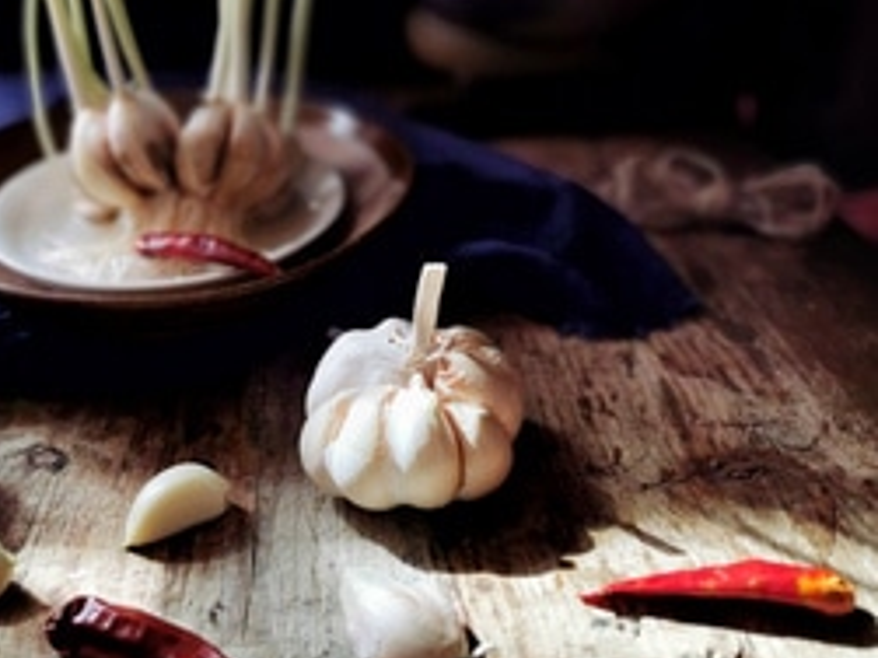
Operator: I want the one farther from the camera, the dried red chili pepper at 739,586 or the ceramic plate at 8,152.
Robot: the ceramic plate
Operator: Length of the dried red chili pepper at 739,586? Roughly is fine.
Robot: 61 mm
